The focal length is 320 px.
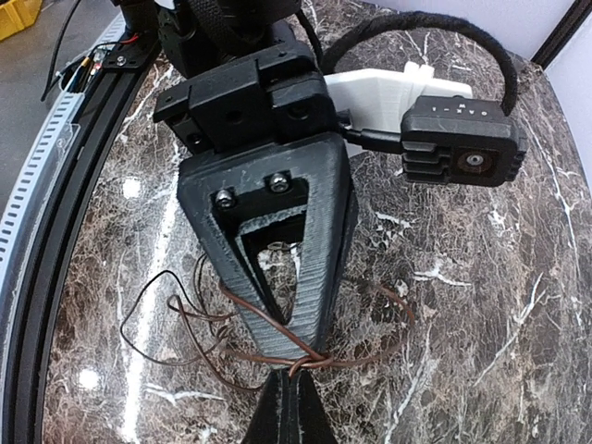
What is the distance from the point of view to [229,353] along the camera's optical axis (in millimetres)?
254

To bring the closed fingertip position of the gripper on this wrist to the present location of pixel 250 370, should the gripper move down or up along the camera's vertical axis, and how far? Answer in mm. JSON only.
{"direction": "down", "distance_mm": 75}

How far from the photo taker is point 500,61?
0.094 meters

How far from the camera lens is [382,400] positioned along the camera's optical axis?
24.7 centimetres

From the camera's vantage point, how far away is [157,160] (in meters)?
0.315

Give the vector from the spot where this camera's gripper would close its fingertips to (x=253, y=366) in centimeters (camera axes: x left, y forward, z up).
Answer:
(2.9, 15.8, -7.1)

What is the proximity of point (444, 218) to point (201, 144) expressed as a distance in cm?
28.5

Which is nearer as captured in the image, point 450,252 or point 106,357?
point 106,357

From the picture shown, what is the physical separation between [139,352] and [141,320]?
0.030 meters

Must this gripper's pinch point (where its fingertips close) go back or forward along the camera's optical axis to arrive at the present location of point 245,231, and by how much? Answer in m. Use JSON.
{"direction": "forward", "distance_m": 0.030}

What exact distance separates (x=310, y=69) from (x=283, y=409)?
4.13 inches

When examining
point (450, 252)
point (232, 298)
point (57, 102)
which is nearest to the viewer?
point (232, 298)

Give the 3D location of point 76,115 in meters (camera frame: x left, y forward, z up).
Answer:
(0.270, 0.328, 0.137)

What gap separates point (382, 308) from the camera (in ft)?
0.912

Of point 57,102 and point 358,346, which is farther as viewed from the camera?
point 57,102

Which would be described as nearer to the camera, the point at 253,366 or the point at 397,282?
the point at 253,366

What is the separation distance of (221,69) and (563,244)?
1.524ft

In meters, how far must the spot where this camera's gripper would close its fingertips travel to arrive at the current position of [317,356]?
0.013

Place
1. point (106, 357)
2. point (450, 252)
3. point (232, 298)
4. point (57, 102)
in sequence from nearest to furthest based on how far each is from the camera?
point (232, 298) < point (106, 357) < point (450, 252) < point (57, 102)

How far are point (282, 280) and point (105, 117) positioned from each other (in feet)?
0.942

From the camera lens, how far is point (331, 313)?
0.104 m

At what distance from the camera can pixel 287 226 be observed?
12.7 centimetres

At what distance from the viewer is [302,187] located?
0.111 metres

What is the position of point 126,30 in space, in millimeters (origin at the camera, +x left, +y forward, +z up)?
(242, 374, 288)

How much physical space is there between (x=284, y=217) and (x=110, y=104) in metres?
0.342

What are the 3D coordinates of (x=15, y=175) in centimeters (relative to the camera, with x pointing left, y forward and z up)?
(34.1, 29.2, 5.9)

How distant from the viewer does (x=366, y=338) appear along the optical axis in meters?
0.267
